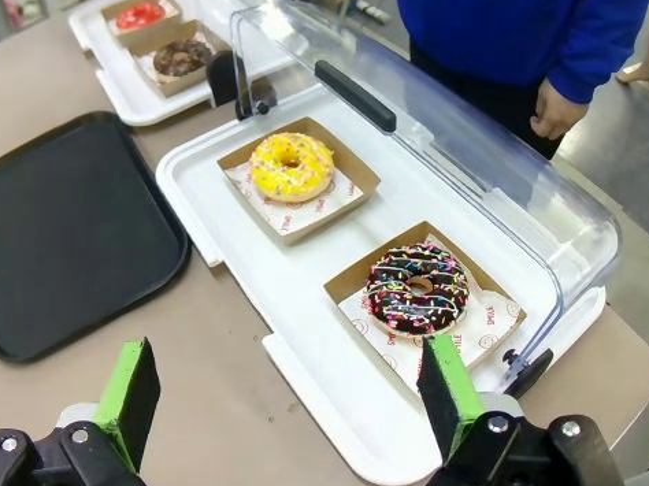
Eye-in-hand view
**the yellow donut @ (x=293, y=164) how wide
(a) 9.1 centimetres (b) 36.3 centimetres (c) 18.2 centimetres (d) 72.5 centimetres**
(a) 9.1 centimetres

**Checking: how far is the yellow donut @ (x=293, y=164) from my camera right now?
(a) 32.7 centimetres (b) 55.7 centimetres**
(b) 55.7 centimetres

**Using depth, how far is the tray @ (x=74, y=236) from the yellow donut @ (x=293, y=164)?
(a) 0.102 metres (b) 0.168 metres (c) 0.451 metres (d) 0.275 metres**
(d) 0.275 metres

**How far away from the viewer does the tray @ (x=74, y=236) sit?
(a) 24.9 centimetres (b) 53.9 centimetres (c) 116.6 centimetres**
(b) 53.9 centimetres

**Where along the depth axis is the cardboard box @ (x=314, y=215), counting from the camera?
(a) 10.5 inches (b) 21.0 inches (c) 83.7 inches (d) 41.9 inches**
(b) 21.0 inches

